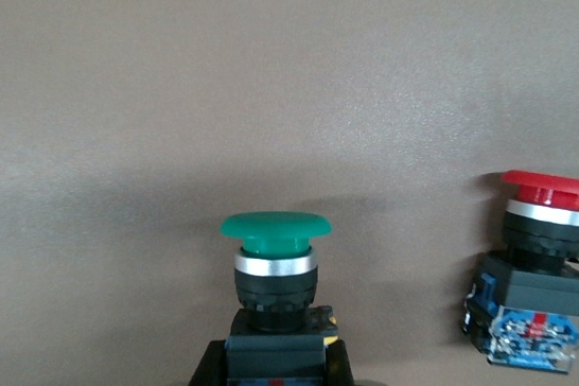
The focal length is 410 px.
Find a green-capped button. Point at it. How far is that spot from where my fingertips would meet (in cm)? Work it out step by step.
Where the fingertips would meet: pixel (276, 362), depth ≈ 16.4 cm
Green-capped button: pixel (272, 234), depth ≈ 14.1 cm
Ahead = object depth - fingertip depth = 14.1 - 16.4 = -2.3 cm
Right of the fingertips ≈ 0.0 cm
Down from the fingertips ≈ -5.2 cm
Straight-line distance = sqrt(ahead^2 + right^2 + down^2) = sqrt((-2.3)^2 + 0.0^2 + (-5.2)^2) = 5.7 cm
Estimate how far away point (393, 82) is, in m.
0.175
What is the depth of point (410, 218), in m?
0.182
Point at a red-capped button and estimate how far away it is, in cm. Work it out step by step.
Location: (549, 190)
Opposite edges: (553, 207), (558, 177)
Size in the image = sqrt((558 - 553)^2 + (207 - 177)^2) = 30 px
Actual size ≈ 1.2 cm
Distance from the camera = focal length * actual size / size in the image = 410 * 1.2 / 30 = 16.4 cm
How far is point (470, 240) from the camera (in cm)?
18.3
